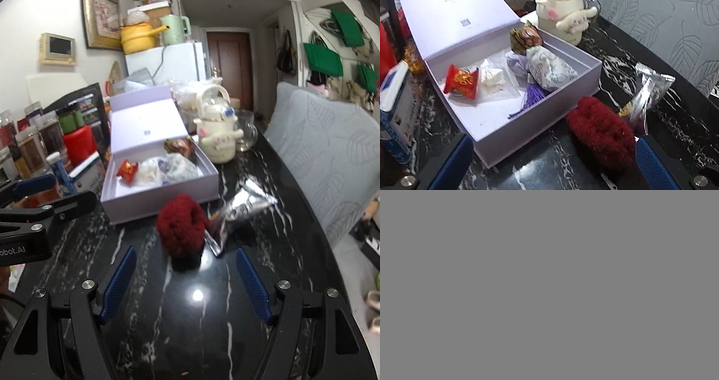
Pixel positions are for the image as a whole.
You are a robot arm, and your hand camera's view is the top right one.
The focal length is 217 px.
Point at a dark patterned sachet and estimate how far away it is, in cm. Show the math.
Location: (525, 36)
Edges: (510, 46), (538, 31)
Apparent size = √((538 − 510)² + (46 − 31)²) = 32 px
Real size ≈ 5.6 cm
Depth = focal length × real size ÷ apparent size = 217 × 5.6 ÷ 32 = 38.0 cm
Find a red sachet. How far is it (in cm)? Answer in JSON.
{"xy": [461, 80], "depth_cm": 32.1}
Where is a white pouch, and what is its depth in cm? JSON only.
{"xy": [491, 80], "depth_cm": 34.3}
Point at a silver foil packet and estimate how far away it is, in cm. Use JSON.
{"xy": [650, 88], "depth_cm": 27.8}
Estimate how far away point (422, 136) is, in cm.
28.0
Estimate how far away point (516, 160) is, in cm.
26.0
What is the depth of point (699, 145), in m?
0.260
